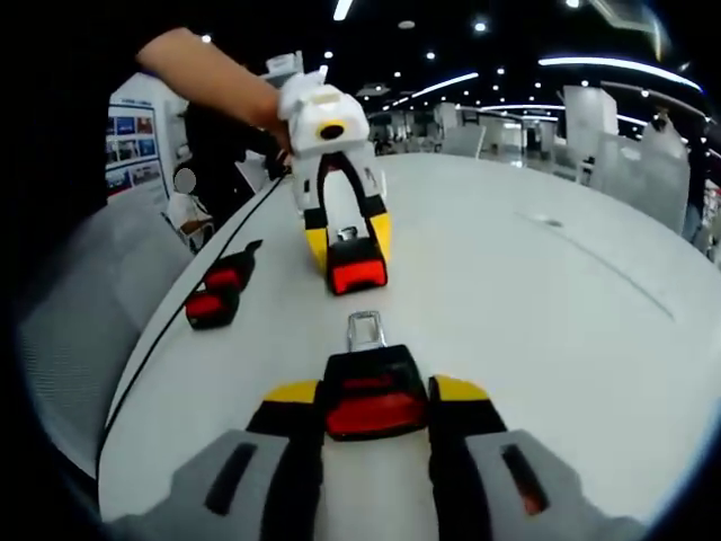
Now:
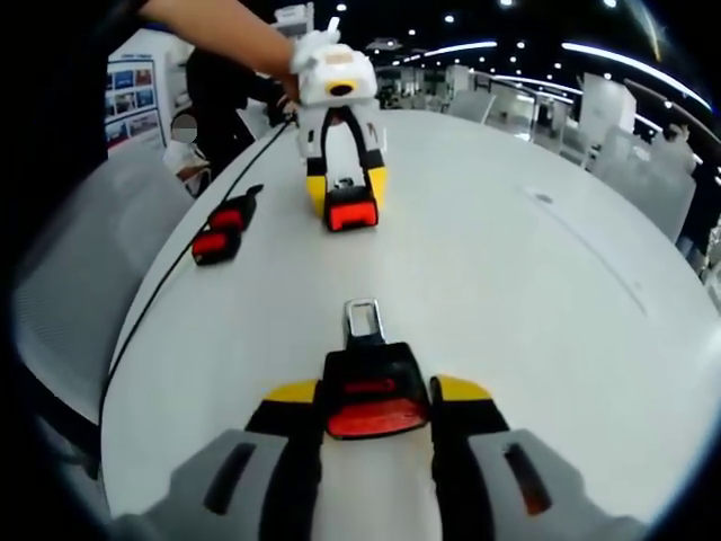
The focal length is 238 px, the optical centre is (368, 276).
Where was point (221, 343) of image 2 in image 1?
[219, 419]
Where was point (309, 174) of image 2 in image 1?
[307, 227]
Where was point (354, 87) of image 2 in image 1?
[344, 127]
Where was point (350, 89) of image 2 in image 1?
[341, 130]
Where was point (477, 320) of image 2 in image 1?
[512, 375]
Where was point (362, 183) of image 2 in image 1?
[365, 233]
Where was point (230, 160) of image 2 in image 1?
[230, 215]
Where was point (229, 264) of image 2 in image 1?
[226, 328]
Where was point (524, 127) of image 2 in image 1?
[515, 155]
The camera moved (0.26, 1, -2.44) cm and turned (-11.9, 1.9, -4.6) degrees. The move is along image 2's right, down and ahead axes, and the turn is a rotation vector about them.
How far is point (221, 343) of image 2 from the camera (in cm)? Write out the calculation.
In image 1: (219, 419)
Lens distortion: too large to triangulate
Depth by eye ≈ 14.6 cm
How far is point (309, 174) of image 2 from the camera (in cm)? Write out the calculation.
In image 1: (307, 227)
Lens distortion: too large to triangulate
Depth by eye ≈ 23.0 cm
